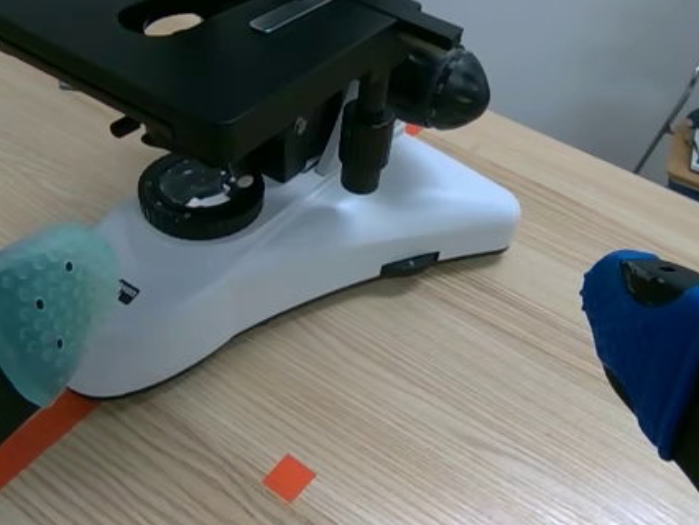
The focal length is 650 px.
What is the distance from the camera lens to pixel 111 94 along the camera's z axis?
0.234 meters

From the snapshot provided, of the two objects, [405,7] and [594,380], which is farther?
[594,380]

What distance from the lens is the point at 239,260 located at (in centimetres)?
33.5

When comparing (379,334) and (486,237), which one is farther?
(486,237)

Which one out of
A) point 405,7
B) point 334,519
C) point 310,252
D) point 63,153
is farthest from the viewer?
point 63,153

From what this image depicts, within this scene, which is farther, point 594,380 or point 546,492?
point 594,380

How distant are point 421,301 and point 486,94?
137 mm

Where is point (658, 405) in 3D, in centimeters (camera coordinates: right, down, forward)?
(4.8, 2.2, 9.7)

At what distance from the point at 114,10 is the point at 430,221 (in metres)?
0.219

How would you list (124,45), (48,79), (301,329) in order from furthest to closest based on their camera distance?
(48,79), (301,329), (124,45)

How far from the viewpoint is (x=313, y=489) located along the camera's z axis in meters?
0.322

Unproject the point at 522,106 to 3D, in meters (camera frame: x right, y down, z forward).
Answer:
(0.398, -0.360, 1.452)

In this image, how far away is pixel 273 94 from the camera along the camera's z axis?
0.229 metres

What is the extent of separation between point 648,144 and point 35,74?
130.0cm

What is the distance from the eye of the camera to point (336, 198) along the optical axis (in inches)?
15.06

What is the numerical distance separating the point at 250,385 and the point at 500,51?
3.998 ft

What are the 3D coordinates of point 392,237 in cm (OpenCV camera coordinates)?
(2.7, -1.5, 39.4)

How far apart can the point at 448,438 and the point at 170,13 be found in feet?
0.823

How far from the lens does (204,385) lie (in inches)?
14.11

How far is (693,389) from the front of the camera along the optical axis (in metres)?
0.090

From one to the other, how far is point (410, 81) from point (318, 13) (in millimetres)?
91

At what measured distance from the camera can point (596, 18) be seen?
4.230 feet

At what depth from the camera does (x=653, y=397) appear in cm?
9.8
